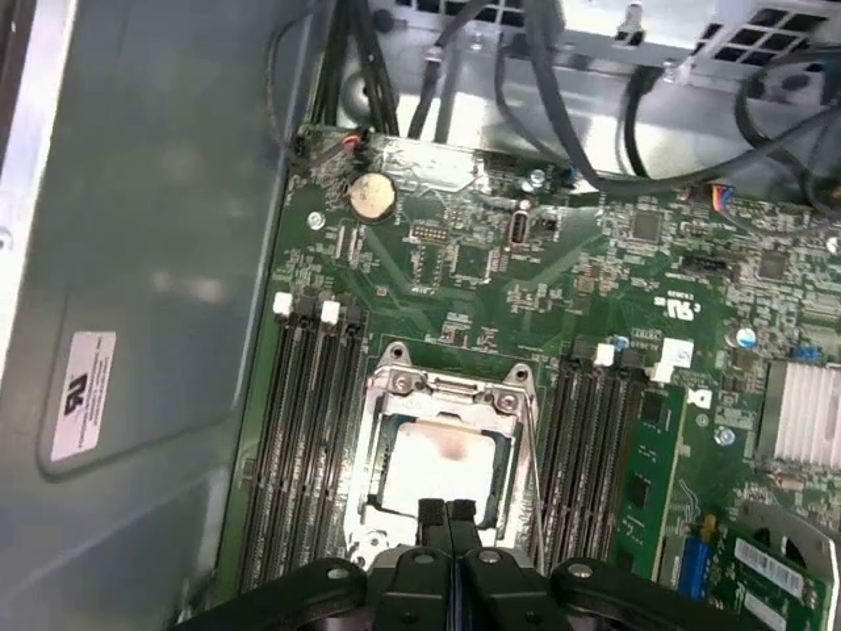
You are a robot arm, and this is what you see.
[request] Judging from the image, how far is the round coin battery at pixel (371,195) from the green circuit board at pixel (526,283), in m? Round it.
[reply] 0.08 m
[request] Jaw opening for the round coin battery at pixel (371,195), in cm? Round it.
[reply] 2 cm
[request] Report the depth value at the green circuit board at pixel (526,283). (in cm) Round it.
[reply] 23 cm
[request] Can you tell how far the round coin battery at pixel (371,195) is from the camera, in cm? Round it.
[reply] 23 cm
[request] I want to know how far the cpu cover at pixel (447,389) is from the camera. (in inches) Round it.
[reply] 9 in
